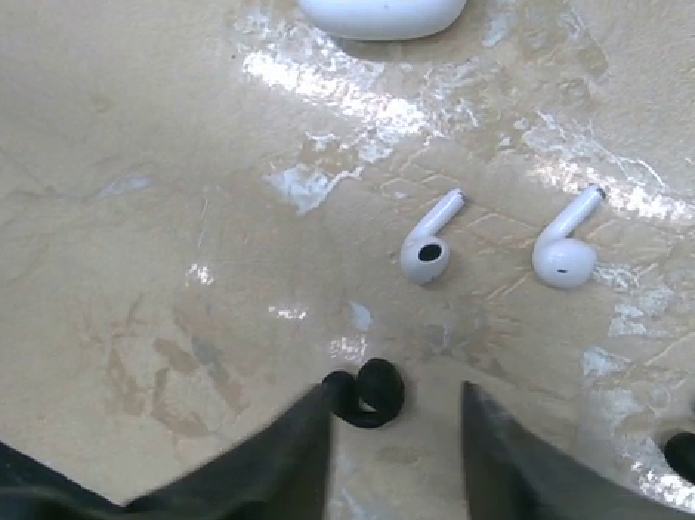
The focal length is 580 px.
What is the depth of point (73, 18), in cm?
21.1
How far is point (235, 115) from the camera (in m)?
0.199
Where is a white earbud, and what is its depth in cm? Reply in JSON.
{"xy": [564, 262], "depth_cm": 16.6}
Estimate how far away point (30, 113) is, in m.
0.219
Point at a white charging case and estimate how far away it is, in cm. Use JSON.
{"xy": [357, 0], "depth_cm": 16.5}
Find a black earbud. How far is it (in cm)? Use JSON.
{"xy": [692, 457], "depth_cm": 16.3}
